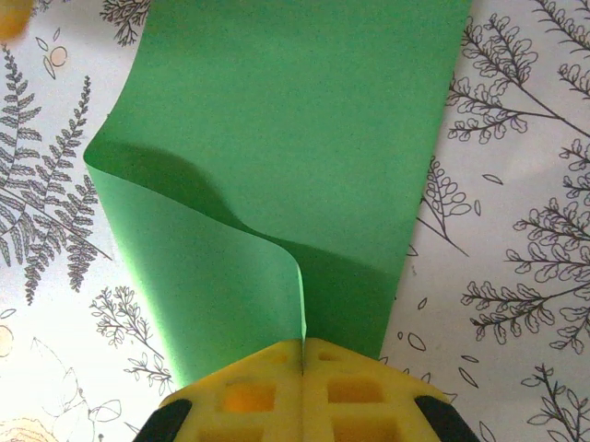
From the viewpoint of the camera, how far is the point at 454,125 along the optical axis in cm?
9.2

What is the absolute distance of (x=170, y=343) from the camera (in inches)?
4.13

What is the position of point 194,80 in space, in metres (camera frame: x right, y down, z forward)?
(-0.032, -0.044, 0.112)

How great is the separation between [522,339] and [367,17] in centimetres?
9.3

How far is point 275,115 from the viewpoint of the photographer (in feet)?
0.342

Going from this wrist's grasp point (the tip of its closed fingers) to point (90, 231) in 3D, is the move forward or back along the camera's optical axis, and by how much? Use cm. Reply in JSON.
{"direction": "forward", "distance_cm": 2.2}

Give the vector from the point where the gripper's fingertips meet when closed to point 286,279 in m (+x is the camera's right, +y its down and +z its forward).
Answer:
(-0.004, -0.020, 0.005)

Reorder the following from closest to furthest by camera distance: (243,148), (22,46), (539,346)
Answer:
(539,346), (243,148), (22,46)

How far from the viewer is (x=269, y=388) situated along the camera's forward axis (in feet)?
0.228

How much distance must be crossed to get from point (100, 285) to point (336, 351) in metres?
0.079

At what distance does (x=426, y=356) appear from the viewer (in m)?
0.089

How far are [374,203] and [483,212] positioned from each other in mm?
27

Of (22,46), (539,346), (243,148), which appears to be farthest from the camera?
(22,46)

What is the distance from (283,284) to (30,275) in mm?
89

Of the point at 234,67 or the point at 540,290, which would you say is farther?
the point at 234,67

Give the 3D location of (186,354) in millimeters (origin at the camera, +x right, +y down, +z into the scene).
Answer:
(-32, 39, 103)

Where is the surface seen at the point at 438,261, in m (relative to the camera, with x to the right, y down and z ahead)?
(0.035, 0.010, 0.090)

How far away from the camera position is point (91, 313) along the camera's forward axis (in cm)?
11.3

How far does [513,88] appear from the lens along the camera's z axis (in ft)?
0.295

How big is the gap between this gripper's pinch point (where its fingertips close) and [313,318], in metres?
0.010

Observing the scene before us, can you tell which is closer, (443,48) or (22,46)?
(443,48)

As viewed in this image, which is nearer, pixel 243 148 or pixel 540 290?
pixel 540 290

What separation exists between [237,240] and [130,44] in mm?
77

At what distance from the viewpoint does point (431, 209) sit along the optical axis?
0.301 ft

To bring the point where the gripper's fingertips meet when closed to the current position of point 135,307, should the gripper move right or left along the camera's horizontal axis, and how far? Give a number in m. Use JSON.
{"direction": "left", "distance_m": 0.051}

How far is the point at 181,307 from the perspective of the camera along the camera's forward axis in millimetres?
105

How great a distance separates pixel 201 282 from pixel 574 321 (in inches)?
3.72
